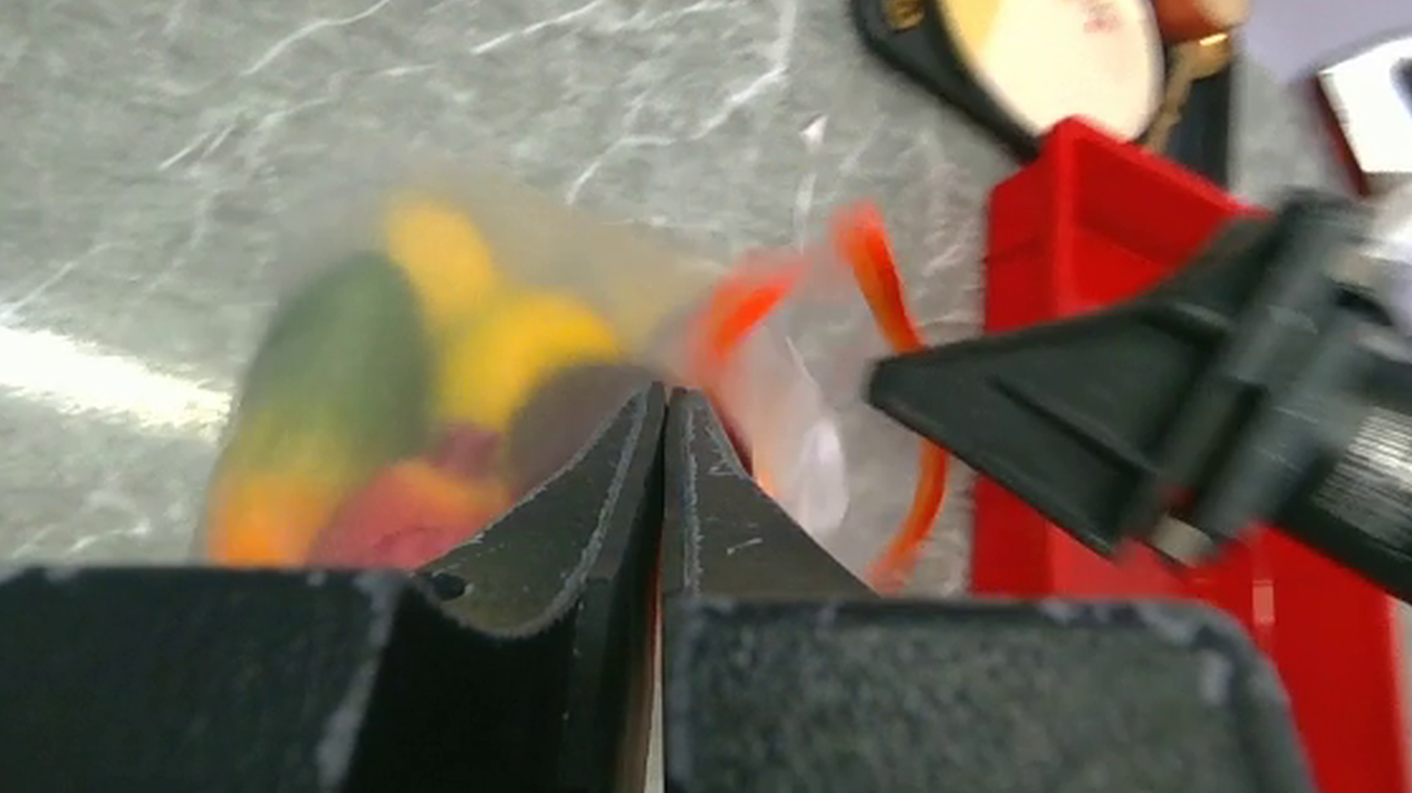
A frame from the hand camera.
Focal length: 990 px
Prompt: How wide does the yellow lemon seen at (x=445, y=258) measure in inches? Tell me briefly.
Response: Just about 1.4 inches.

Prompt: What is the real-world size of the yellow lemon seen at (x=445, y=258) at its longest in inches? Answer in a sentence.
Response: I make the yellow lemon seen at (x=445, y=258) about 2.2 inches.

